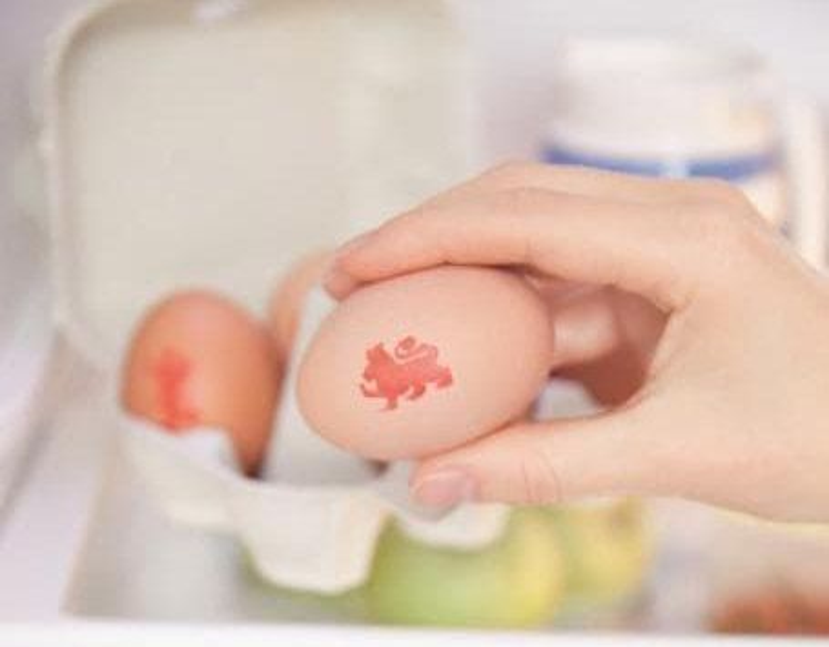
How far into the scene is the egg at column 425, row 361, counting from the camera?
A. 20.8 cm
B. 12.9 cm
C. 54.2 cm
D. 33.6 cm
C. 54.2 cm
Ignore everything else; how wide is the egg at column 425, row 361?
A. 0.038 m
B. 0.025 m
A. 0.038 m
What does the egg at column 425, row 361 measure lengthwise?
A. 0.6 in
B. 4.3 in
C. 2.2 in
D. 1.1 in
C. 2.2 in
